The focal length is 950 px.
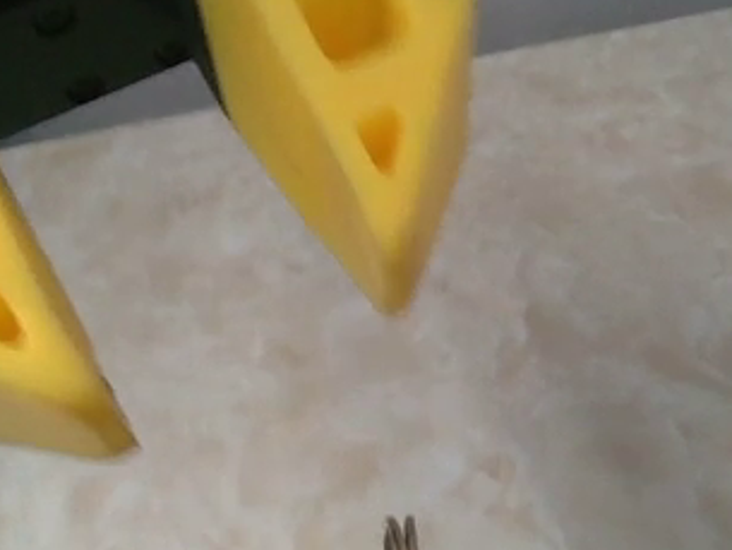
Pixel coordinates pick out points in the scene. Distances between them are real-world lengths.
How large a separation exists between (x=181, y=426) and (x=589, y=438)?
17.4cm

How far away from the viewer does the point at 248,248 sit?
51.4 cm

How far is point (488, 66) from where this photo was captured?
65.7cm

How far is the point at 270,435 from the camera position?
399 millimetres

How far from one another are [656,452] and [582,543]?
54 mm

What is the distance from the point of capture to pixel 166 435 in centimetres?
40.6

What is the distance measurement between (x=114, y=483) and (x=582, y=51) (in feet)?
1.45

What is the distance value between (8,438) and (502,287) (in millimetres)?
374

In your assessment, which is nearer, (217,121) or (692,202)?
(692,202)

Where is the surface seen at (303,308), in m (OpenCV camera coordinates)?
(-0.030, 0.017, 0.465)

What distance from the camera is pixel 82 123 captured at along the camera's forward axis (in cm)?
68.6

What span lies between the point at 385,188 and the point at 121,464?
327 mm

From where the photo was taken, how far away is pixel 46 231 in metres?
0.55

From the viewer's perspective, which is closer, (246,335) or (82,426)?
(82,426)

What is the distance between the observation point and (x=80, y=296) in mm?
497

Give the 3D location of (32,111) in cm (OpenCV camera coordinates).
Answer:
(-5.4, -2.6, 15.9)

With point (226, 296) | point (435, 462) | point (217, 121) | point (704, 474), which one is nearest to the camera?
point (704, 474)

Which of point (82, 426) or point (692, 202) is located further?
point (692, 202)

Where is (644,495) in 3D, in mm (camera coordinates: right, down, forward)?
(106, 84, 348)

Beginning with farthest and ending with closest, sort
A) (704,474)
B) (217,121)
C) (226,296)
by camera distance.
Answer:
(217,121), (226,296), (704,474)

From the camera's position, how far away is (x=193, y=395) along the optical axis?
1.394 ft

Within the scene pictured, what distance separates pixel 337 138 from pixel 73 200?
507 millimetres

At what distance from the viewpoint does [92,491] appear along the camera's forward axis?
386 mm
